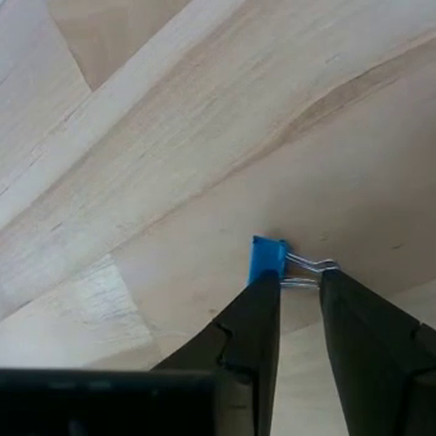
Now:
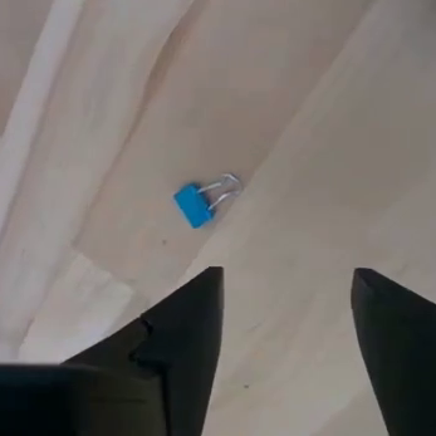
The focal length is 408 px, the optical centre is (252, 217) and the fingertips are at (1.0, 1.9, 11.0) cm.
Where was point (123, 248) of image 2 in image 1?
[164, 286]
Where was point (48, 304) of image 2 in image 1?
[52, 296]
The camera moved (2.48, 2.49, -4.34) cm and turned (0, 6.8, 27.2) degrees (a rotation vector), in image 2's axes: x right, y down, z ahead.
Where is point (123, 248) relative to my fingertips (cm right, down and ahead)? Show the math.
In image 1: (164, 286)
Lens distortion: small
With the camera's turn undone = (164, 286) rotated by (0, -6.8, -27.2) degrees = (157, 333)
Shift in y = 333 - 248 = 85 px
Pixels from centre = 333 - 217 = 116 px
Depth = (focal length × move down - pixels from centre × move ahead) / shift = (408 × 2.49 - 116 × (-4.34)) / 85 = (1015.92 - (-503.44)) / 85 = 1519.36 / 85 = 17.9 cm
Right of the camera = (x - centre x) × depth / focal length = (123 - 252) × 17.9 / 408 = -5.7 cm
Down from the camera = (y - centre y) × depth / focal length = (248 - 217) × 17.9 / 408 = 1.4 cm
Offset = (right, down, depth) - fingertips = (-5.7, 1.4, 17.9) - (1.0, 1.9, 11.0) = (-6.7, -0.5, 6.9) cm
Would closing now pinch that exact spot? no
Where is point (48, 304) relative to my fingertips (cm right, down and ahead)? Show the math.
In image 1: (52, 296)
Lens distortion: small
With the camera's turn undone = (52, 296) rotated by (0, -6.8, -27.2) degrees = (54, 400)
Shift in y = 400 - 304 = 96 px
Pixels from centre = 400 - 217 = 183 px
Depth = (focal length × move down - pixels from centre × move ahead) / shift = (408 × 2.49 - 183 × (-4.34)) / 96 = (1015.92 - (-794.22)) / 96 = 1810.14 / 96 = 18.9 cm
Right of the camera = (x - centre x) × depth / focal length = (48 - 252) × 18.9 / 408 = -9.4 cm
Down from the camera = (y - centre y) × depth / focal length = (304 - 217) × 18.9 / 408 = 4.0 cm
Offset = (right, down, depth) - fingertips = (-9.4, 4.0, 18.9) - (1.0, 1.9, 11.0) = (-10.4, 2.1, 7.9) cm
Would closing now pinch that exact spot? no
